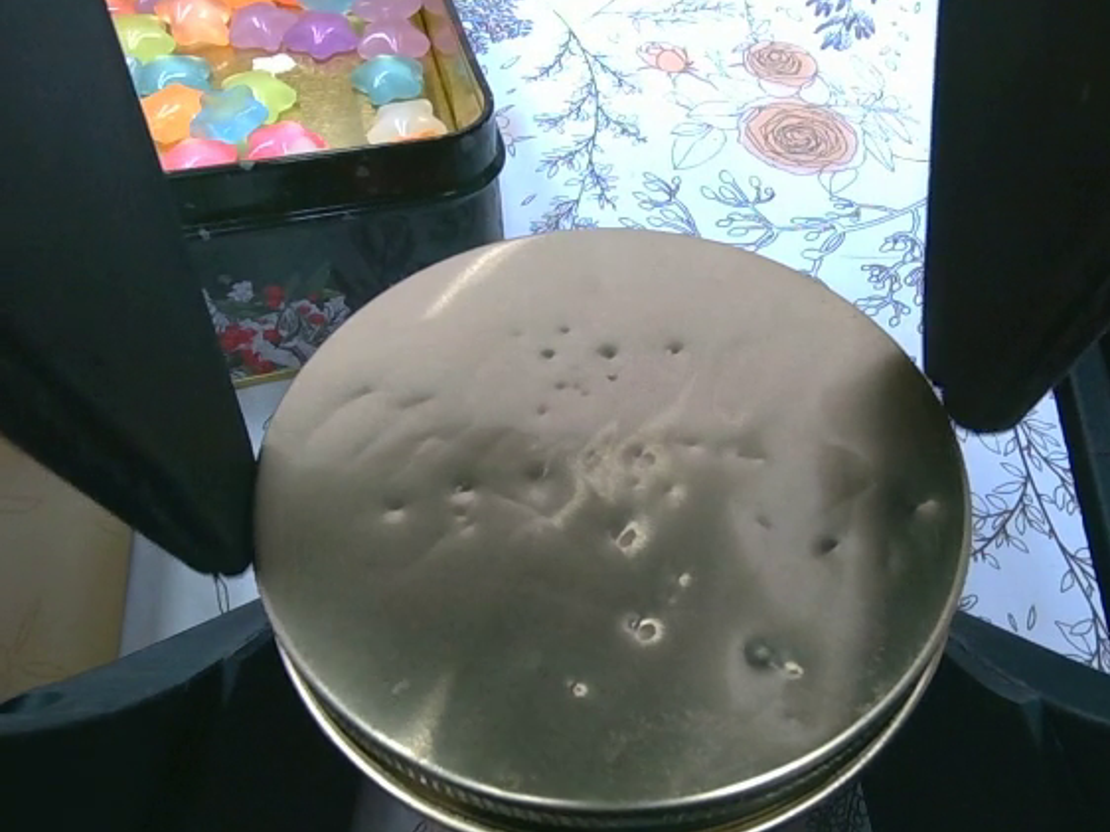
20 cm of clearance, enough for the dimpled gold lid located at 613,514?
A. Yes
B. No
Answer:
A.
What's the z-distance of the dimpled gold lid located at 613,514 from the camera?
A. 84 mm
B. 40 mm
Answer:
A.
